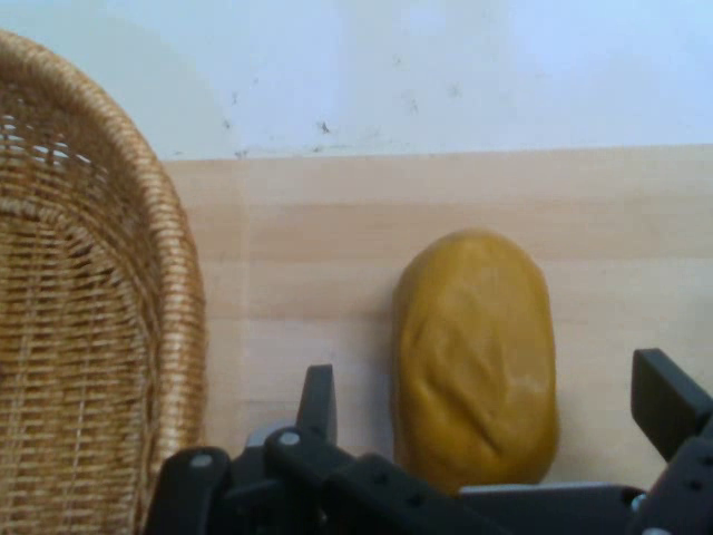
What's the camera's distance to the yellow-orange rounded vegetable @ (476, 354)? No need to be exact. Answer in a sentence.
From the viewpoint of this photo, the yellow-orange rounded vegetable @ (476, 354) is 20 cm away.
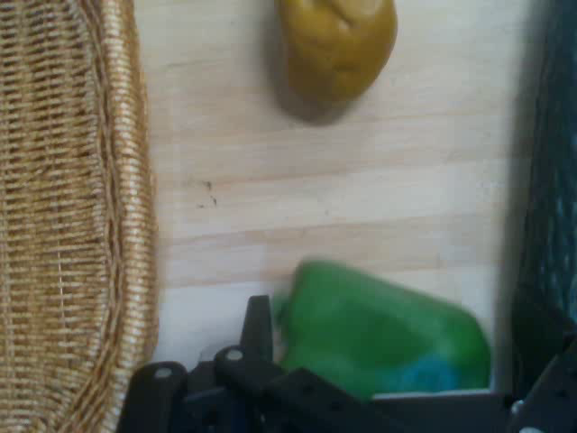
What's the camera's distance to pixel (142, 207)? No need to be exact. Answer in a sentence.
From the viewpoint of this photo, pixel (142, 207) is 25 cm away.
